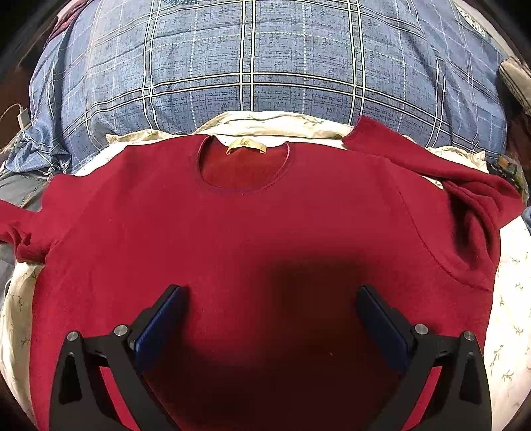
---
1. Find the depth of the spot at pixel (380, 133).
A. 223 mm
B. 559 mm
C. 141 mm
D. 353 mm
A
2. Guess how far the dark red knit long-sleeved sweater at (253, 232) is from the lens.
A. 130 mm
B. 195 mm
A
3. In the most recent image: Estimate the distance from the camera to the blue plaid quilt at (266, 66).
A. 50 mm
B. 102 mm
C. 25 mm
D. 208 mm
D
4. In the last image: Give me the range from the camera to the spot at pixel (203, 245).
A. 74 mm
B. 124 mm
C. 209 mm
B
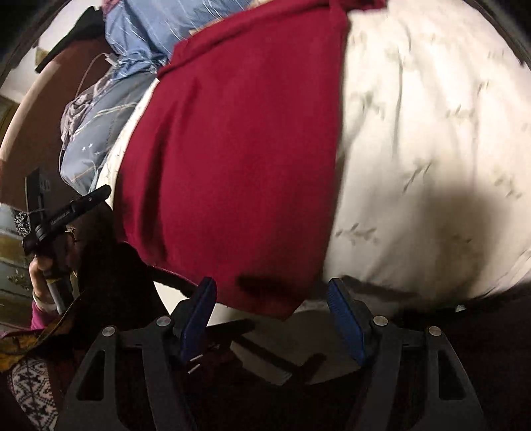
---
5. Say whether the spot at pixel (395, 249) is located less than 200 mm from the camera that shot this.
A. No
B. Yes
B
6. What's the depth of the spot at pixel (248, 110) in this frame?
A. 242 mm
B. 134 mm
B
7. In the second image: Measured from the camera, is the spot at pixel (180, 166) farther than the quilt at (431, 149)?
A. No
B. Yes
B
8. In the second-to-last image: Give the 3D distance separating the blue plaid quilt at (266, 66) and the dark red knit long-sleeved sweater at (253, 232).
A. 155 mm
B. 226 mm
B
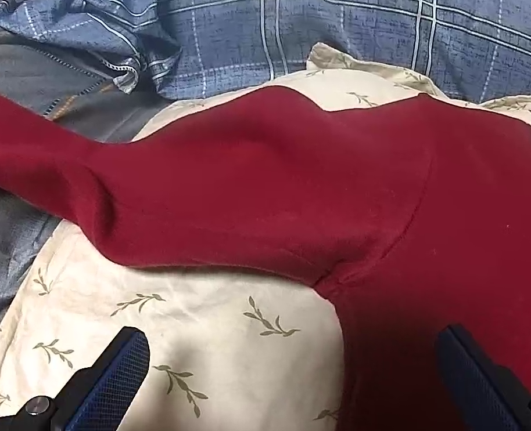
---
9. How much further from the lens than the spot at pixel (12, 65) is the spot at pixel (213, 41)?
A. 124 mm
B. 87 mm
B
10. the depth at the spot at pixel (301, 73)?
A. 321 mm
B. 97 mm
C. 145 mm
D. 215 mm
A
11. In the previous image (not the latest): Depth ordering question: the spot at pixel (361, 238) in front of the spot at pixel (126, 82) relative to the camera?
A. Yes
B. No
A
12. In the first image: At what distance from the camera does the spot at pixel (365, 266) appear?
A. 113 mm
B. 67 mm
A
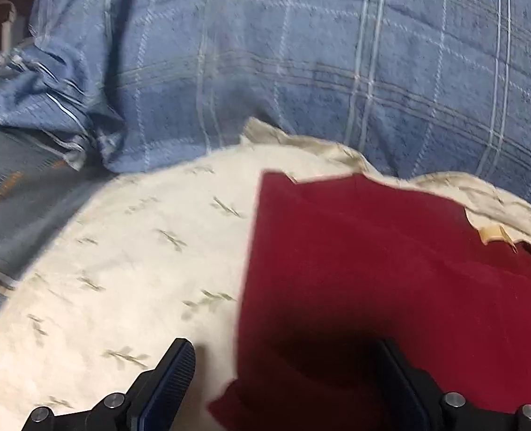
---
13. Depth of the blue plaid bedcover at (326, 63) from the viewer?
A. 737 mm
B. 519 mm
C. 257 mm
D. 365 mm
C
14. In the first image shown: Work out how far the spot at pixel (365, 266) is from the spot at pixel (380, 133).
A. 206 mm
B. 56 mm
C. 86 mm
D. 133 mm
A
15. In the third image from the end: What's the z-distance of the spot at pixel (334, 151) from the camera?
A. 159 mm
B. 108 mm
B
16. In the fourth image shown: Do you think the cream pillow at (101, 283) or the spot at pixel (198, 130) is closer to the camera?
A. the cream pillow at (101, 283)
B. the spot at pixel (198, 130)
A
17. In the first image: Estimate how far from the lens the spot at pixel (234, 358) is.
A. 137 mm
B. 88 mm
B
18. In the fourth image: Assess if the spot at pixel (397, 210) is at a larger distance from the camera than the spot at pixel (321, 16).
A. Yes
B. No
B
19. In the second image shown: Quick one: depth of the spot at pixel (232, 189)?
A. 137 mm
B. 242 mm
A
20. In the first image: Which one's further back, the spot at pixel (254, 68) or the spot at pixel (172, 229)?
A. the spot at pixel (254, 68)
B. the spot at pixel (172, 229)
A
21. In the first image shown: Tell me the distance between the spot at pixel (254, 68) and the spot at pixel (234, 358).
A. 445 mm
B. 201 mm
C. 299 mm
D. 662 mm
C
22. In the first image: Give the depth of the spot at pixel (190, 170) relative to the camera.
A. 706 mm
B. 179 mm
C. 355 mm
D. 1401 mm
B
